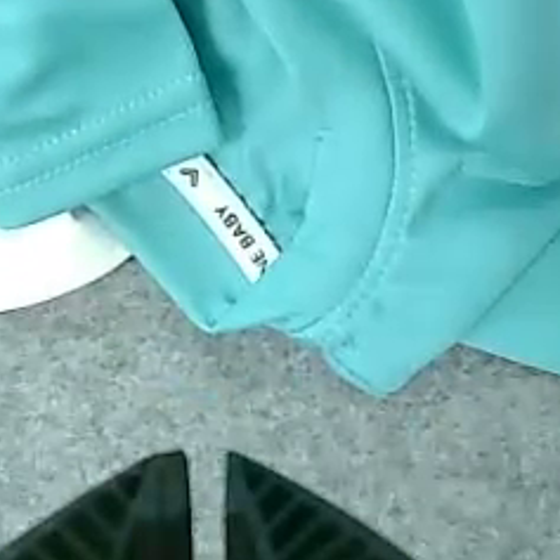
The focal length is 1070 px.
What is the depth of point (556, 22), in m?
0.214
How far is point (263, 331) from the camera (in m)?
0.261
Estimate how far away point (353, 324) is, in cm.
24.3
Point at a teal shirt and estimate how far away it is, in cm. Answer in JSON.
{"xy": [483, 3], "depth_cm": 20.8}
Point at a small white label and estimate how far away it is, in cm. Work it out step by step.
Location: (199, 183)
Opposite edges: (182, 162), (268, 268)
Apparent size = √((268 − 182)² + (268 − 162)²) = 136 px
Physical size ≈ 3.2 cm
Distance from the camera = focal length × physical size ÷ apparent size = 1070 × 3.2 ÷ 136 = 25.2 cm
